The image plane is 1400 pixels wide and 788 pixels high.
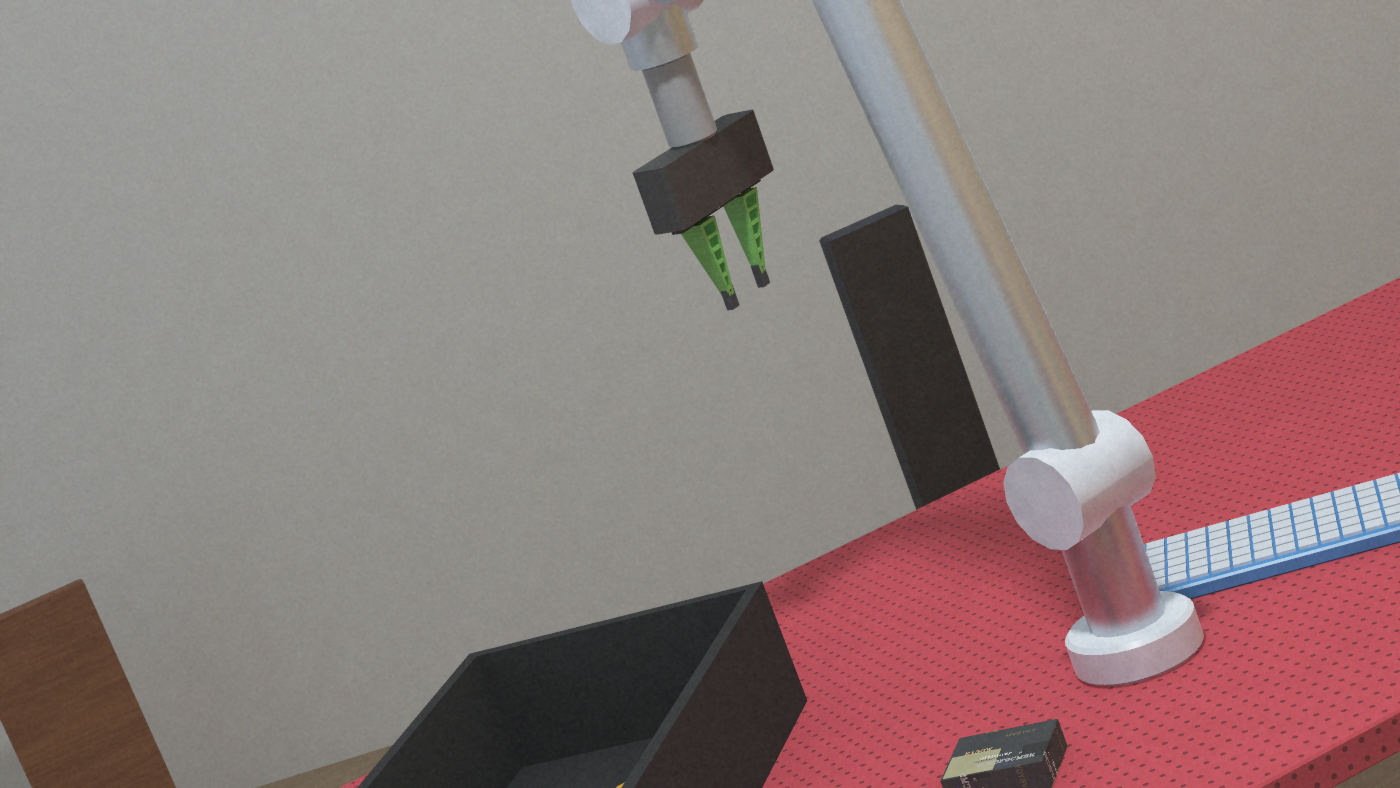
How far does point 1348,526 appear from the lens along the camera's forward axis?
2.087m

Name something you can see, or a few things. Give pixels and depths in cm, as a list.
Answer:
- box (1008,758): 186.6 cm

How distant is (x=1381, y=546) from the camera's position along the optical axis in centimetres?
205.9

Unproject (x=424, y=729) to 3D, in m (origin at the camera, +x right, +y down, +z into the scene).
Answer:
(-0.241, 0.293, 2.142)

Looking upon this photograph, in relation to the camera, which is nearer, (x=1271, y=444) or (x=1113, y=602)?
(x=1113, y=602)

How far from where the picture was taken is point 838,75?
13.832 feet

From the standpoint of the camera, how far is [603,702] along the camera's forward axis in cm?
224.3

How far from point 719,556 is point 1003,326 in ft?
8.423

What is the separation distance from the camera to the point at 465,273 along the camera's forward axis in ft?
14.359

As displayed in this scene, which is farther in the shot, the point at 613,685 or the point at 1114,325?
the point at 1114,325

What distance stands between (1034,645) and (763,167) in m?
0.493

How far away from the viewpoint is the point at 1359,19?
410.6 cm

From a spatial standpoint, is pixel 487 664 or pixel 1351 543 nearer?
pixel 1351 543

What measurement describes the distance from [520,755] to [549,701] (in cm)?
6.7

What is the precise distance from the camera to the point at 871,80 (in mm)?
1926

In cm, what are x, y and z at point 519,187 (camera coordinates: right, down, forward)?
(-31.9, -36.4, 432.4)

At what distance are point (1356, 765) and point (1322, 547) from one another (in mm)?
343

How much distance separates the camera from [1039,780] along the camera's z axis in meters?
1.847
